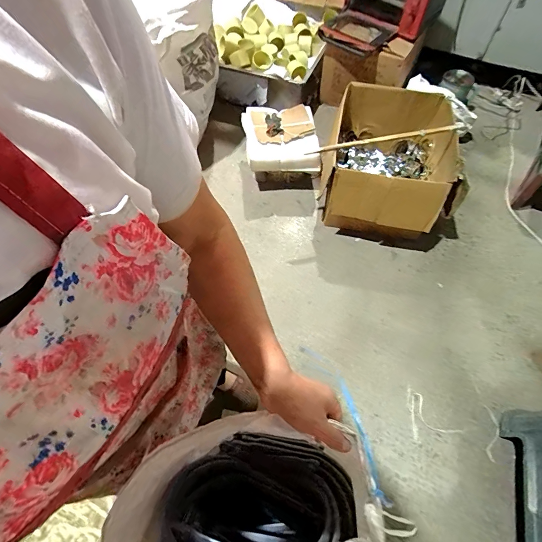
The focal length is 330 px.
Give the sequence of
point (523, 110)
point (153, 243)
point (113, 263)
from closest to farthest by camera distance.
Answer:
point (113, 263) → point (153, 243) → point (523, 110)

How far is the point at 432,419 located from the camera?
1.158 metres

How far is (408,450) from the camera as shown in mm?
1106

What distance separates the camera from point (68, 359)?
0.185m

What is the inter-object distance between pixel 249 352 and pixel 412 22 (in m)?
2.292

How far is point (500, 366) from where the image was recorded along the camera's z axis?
1.235 metres

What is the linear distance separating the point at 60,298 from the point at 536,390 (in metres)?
1.490

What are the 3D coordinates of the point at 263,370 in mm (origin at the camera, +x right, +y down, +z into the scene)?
(-9, 113, 381)

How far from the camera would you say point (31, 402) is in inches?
7.04

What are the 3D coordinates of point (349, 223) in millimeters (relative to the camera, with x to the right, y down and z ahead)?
(357, -214, 1515)

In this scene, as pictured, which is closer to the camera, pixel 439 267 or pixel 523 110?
pixel 439 267

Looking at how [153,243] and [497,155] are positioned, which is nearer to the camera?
[153,243]

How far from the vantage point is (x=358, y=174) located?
1.300m

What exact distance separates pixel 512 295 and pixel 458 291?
0.214 metres

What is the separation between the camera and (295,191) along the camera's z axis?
5.550ft

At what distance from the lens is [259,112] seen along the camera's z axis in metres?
1.723

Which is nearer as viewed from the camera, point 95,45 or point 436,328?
point 95,45

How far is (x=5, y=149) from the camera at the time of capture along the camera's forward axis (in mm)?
134

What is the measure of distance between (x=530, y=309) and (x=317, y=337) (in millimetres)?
879

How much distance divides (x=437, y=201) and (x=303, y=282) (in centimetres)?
59.8

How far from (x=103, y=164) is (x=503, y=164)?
2.121 metres

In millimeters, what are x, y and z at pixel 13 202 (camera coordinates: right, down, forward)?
(-107, -29, 139)

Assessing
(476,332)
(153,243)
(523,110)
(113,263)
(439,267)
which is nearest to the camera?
(113,263)
